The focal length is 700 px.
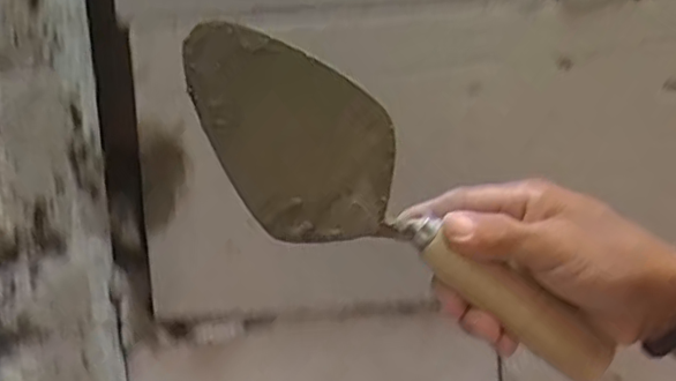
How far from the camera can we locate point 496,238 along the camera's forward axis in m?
0.35

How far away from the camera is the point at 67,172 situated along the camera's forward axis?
1.408 ft

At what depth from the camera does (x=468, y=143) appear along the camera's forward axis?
49.3 centimetres

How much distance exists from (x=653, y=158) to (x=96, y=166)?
0.38 m

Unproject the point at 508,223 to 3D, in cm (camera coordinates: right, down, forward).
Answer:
(8.6, 1.7, 35.6)

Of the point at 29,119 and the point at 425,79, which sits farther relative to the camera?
the point at 425,79

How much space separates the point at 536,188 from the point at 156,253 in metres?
0.26

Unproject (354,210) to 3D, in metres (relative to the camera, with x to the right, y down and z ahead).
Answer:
(0.008, 0.010, 0.352)

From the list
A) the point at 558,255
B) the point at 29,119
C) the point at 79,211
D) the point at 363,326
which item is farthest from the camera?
the point at 363,326

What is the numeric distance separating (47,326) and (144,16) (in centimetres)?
20.7

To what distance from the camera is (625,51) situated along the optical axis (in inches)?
18.67

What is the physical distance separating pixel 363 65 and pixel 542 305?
205 mm

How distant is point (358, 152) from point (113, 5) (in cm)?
22.3

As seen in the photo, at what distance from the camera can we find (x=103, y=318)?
1.505 ft

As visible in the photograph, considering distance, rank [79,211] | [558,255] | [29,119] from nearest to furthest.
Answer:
[558,255]
[29,119]
[79,211]

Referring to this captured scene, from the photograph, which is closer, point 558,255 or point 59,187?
point 558,255

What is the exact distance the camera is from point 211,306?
48.6cm

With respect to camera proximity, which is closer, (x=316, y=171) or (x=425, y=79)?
(x=316, y=171)

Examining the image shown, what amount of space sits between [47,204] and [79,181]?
0.158ft

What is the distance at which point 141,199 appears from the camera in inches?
18.81

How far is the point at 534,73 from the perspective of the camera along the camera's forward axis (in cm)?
48.1

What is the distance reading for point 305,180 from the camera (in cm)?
35.9

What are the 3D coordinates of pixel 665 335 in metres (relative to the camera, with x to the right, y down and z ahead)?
(0.165, 0.073, 0.355)
